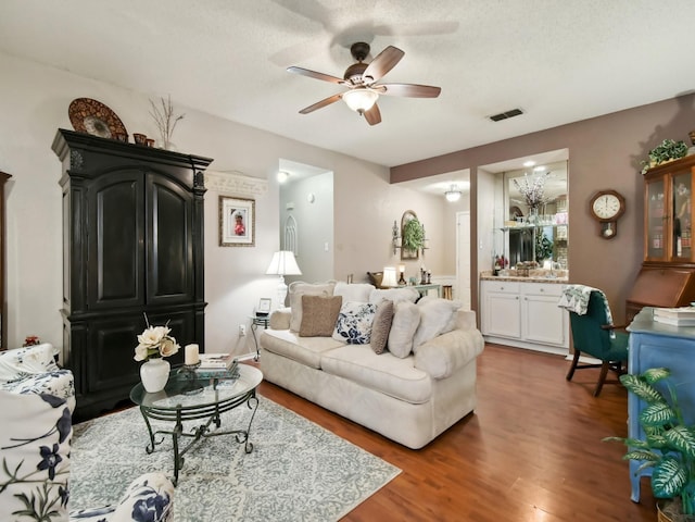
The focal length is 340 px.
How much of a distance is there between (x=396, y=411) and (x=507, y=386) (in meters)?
1.67

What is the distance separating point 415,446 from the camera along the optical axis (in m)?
2.16

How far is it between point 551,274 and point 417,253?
244cm

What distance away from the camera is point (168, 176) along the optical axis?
9.97 feet

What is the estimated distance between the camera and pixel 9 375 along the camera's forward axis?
2.19 meters

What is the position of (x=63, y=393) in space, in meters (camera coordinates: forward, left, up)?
(2.13, 1.78, -0.83)

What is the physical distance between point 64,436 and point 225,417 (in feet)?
6.71

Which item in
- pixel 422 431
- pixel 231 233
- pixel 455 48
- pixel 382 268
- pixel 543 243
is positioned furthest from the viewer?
pixel 382 268

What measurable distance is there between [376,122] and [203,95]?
178cm

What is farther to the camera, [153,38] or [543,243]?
[543,243]

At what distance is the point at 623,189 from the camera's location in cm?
379

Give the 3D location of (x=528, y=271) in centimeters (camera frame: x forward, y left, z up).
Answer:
(497, -265, -15)

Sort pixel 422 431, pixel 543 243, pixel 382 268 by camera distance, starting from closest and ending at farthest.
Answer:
pixel 422 431 < pixel 543 243 < pixel 382 268

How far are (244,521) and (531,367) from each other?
3.47m

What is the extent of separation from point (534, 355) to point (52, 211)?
17.8 ft

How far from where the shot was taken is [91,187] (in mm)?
2641

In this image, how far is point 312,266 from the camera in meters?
5.57

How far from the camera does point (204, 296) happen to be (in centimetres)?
355

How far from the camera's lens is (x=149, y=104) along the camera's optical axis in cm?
342

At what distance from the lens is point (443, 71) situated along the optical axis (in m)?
2.95

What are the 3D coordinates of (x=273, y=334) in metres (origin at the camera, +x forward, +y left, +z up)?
(3.32, 0.73, -0.72)

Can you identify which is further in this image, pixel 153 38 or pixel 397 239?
pixel 397 239

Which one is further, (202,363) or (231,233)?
(231,233)
